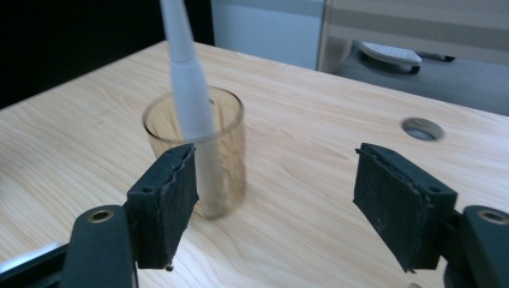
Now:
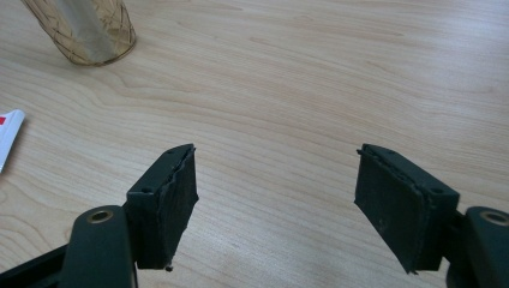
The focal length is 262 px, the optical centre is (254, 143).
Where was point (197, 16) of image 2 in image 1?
[302, 160]
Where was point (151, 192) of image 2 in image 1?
on the gripper
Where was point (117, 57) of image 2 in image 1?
[227, 210]
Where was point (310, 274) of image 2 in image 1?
out of view
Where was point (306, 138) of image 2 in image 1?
out of view
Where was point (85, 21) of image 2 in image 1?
[212, 186]
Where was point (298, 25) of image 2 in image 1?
hidden
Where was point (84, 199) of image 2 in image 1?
out of view
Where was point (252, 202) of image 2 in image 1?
out of view
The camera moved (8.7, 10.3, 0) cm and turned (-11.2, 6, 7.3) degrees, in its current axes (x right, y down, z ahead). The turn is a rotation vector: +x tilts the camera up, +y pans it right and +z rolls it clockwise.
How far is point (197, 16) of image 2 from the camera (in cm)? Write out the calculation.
Same point in image 1: (302, 160)
Lens distortion: small
With the camera's turn undone = (302, 160) rotated by (11.2, -6, -7.3) degrees = (273, 104)
Parallax in y = 104 - 16 = 88 px
Pixels from centre = 104 - 143 = -39 px
Depth = (focal length * move down - pixels from centre * move ahead) / parallax = (262 * 10.3 - (-39) * 0) / 88 = (2698.6 - 0) / 88 = 2698.6 / 88 = 30.7 cm
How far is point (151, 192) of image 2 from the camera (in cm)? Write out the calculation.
Same point in image 1: it moves with the camera, so can't triangulate
Estimated depth ~ 6.8 cm
